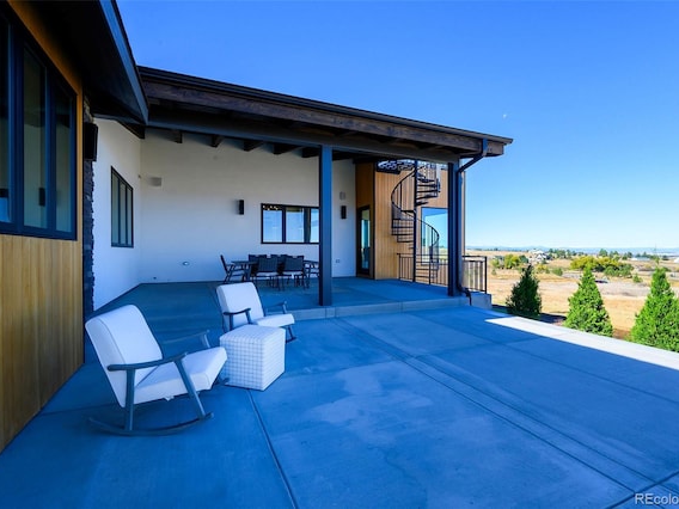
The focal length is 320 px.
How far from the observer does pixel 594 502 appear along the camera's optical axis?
5.06 ft

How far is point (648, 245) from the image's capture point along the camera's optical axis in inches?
1414

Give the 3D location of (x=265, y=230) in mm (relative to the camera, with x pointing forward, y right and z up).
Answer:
(9445, -2188, 727)

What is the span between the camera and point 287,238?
32.0ft

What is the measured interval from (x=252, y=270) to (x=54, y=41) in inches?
207

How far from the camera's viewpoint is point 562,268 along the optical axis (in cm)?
3273

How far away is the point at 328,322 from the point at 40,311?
353cm

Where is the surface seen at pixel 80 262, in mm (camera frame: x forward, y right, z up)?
(3064, -2538, -76)

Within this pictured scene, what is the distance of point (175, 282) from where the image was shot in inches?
332

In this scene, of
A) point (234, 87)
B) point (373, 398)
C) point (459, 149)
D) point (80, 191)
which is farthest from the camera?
point (459, 149)

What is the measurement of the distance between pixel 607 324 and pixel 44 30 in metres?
10.5

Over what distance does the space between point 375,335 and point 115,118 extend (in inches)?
168

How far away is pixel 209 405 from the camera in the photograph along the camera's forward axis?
94.5 inches

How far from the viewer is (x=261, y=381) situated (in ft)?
8.79

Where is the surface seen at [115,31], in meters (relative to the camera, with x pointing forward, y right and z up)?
(2.23, -1.59, 1.58)

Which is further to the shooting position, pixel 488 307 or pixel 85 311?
pixel 488 307

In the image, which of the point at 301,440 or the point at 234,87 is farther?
the point at 234,87

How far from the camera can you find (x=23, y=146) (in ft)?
6.67

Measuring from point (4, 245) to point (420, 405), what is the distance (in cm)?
292

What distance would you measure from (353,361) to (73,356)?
268 centimetres

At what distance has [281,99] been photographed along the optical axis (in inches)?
171

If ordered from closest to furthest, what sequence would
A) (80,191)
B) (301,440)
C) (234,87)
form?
(301,440) → (80,191) → (234,87)
